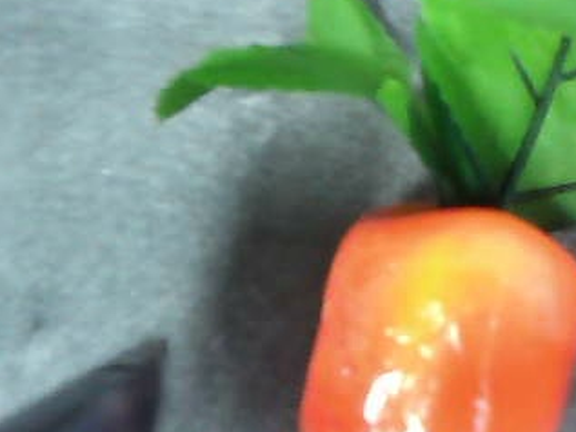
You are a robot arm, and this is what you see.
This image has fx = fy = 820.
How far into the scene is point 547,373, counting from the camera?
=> 4.2 inches
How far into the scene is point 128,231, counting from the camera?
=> 6.3 inches
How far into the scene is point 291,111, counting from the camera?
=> 6.1 inches
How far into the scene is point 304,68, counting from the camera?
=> 4.8 inches
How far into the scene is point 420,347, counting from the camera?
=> 4.2 inches
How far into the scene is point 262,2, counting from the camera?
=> 6.3 inches
